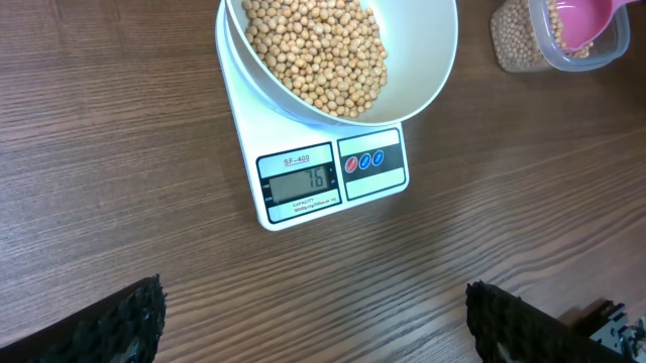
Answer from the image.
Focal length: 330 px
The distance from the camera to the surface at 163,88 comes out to 25.0 cm.
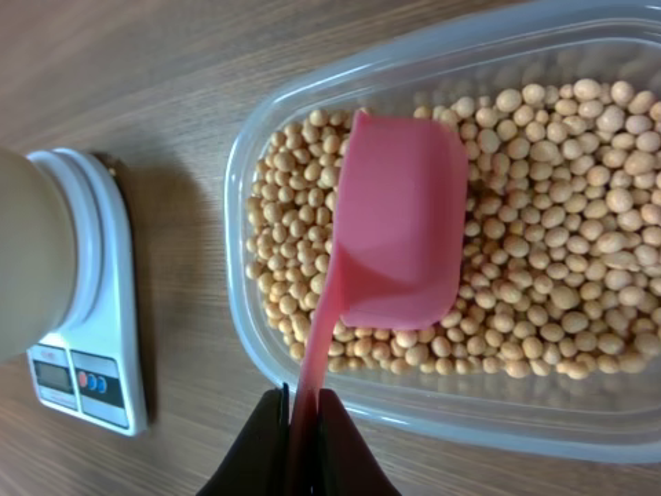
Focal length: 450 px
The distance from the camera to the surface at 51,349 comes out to 36.1 cm.
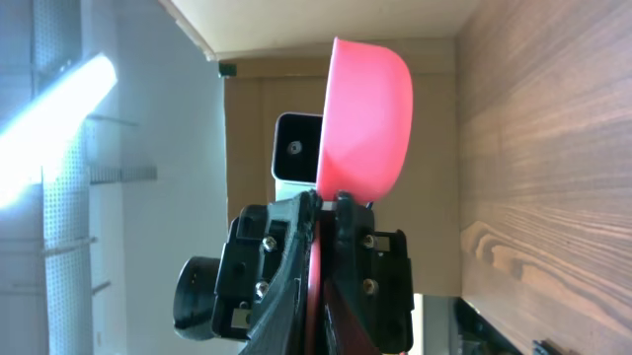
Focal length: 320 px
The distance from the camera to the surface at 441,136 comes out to 96.2 cm.
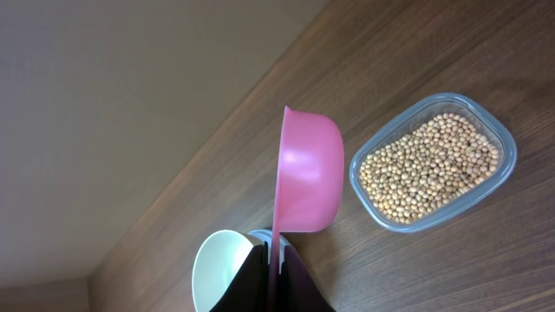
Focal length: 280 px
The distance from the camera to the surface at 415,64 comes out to 40.0 cm.
